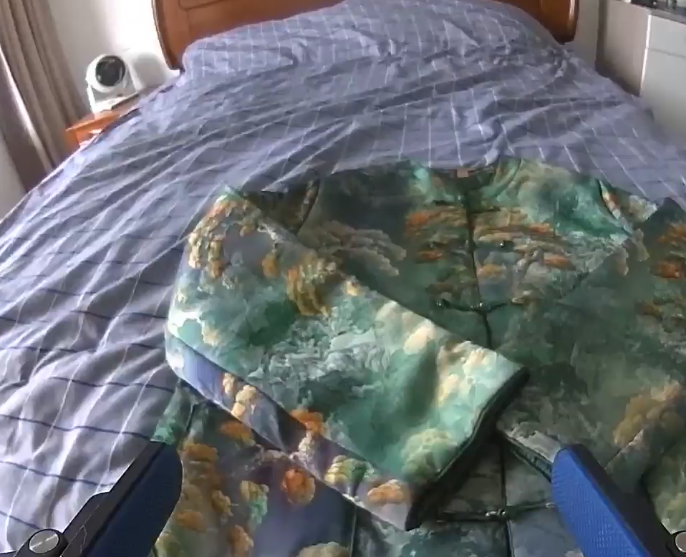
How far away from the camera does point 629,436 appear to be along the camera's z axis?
0.23 m

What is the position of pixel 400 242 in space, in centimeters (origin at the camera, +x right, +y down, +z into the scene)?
(6.1, -3.9, 46.6)

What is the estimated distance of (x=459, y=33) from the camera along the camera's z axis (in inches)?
51.13

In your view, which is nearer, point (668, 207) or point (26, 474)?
point (26, 474)

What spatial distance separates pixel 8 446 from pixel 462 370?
0.45 metres

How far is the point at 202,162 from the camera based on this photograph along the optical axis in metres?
0.77

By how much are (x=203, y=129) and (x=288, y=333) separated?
2.456 feet

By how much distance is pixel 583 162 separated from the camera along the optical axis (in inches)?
24.68

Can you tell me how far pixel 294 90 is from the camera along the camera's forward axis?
44.08 inches

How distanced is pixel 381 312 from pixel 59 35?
2527mm

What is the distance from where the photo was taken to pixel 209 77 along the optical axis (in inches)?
54.82

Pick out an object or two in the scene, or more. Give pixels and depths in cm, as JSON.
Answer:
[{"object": "green jacket", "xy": [511, 306], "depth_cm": 37.5}, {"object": "blue checked cover", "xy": [368, 84], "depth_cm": 108.8}]

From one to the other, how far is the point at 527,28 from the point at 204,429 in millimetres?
1626

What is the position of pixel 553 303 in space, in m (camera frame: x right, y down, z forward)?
(0.189, 0.019, 0.366)

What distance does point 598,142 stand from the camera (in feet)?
2.28

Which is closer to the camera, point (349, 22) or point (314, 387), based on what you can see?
point (314, 387)

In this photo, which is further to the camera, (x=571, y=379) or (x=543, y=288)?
(x=543, y=288)

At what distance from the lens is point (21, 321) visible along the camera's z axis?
484 millimetres
